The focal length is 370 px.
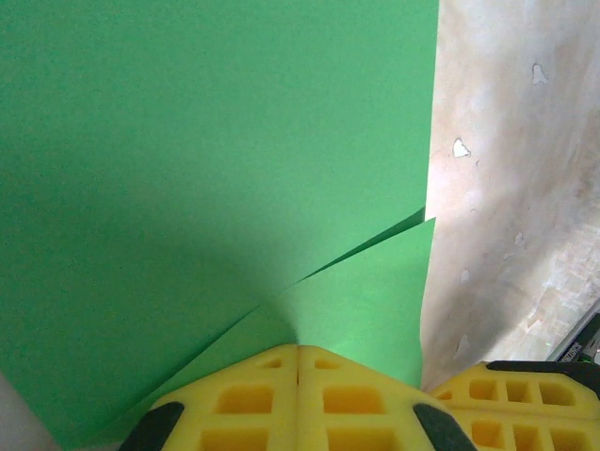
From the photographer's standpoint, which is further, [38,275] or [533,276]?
[533,276]

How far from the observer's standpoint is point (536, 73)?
135 mm

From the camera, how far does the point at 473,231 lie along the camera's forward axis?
14.0cm

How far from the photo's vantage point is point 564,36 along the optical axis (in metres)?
0.141

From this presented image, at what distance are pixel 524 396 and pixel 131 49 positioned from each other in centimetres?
16.6

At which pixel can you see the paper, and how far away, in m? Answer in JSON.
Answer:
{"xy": [187, 112], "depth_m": 0.059}

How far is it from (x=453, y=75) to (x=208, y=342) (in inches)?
3.69

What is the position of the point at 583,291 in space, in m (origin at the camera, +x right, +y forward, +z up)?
(0.236, 0.308, -0.054)

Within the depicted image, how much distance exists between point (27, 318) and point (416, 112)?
93 millimetres

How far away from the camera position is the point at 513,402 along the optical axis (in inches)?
5.28

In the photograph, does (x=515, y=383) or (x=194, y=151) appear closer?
(x=194, y=151)

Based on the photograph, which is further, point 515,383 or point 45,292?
point 515,383

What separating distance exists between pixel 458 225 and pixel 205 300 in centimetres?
9.6

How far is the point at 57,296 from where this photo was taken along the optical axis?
0.177ft

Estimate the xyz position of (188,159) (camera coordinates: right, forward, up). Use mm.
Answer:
(-18, 61, 11)

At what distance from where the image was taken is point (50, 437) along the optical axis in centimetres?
6.0

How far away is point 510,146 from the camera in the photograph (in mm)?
139

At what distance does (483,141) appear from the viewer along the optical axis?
124 mm
